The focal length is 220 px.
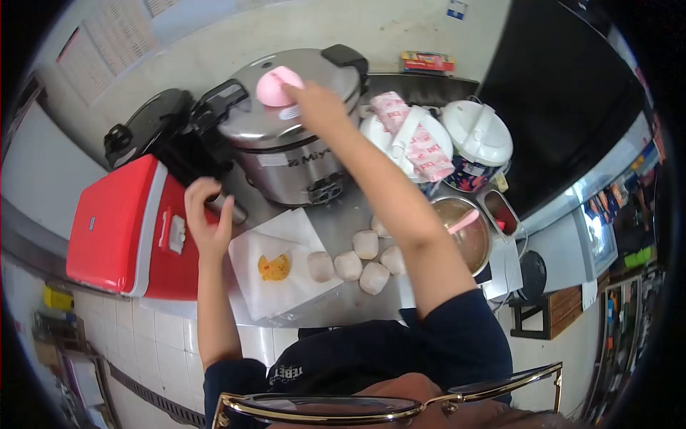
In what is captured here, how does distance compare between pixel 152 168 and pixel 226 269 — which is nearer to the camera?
pixel 152 168

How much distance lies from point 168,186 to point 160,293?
0.807ft

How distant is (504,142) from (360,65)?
1.493 feet

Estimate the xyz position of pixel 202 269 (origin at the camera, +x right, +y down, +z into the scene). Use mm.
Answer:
(-210, 85, 299)

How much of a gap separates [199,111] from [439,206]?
679 mm

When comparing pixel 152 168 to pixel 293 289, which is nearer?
pixel 152 168

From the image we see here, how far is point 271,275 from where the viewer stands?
59.2cm

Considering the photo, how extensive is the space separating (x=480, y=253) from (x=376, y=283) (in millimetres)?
333

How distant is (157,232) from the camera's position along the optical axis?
1.193ft

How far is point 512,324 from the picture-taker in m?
1.048

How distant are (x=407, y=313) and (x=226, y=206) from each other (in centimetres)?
28.8

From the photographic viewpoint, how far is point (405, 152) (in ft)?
1.519

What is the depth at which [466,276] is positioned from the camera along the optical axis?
23.0 cm

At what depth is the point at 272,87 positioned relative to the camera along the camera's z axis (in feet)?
1.152

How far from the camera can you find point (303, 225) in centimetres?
66.0

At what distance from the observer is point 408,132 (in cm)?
47.1

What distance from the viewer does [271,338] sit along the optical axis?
1.250 metres

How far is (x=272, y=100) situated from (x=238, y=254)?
0.475 metres

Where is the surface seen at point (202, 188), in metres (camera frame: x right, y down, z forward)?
(-0.180, -0.038, 0.260)

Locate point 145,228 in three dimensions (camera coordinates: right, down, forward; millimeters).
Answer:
(-384, 24, 326)
